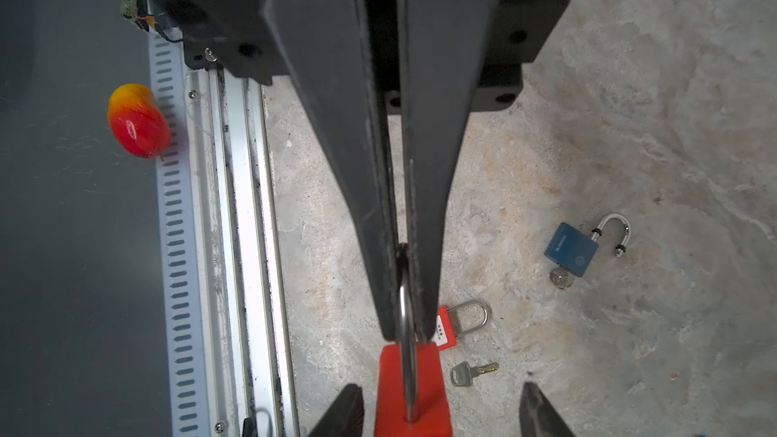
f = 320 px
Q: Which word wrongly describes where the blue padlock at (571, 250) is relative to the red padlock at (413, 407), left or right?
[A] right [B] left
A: B
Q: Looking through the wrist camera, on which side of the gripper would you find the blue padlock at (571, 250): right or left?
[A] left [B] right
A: B
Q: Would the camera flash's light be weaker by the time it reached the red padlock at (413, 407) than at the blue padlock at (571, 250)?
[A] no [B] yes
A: A
